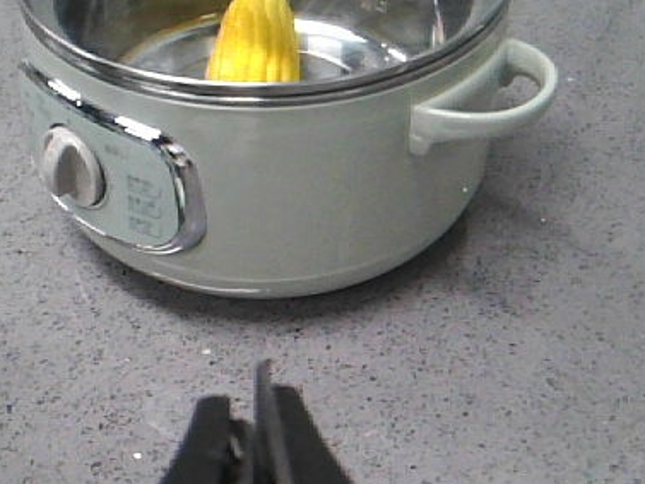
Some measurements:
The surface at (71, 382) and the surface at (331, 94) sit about 18.3 cm from each other.
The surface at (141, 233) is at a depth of 37.2 cm.
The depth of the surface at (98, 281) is 43.4 cm.
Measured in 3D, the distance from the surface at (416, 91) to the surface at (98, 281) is 19.6 cm.
